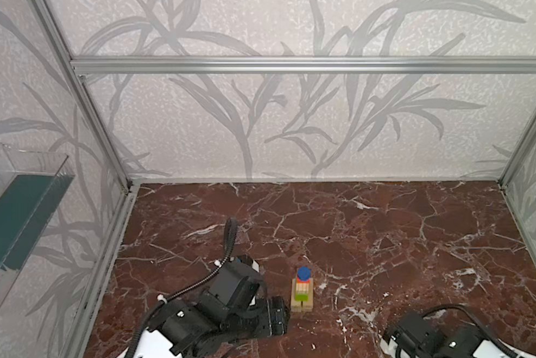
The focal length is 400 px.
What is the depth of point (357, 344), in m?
0.91
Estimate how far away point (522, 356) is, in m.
0.54
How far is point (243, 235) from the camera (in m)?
1.11
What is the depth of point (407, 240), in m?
1.11
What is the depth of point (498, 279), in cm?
102.6
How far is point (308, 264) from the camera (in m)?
1.05
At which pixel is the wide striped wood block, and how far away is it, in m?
(302, 288), 0.922 m
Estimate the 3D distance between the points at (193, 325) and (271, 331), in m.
0.18
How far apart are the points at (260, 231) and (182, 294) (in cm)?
54.2
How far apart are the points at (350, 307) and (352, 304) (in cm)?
0.8
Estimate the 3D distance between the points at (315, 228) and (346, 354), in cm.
36.5
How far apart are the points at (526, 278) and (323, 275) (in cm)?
52.1
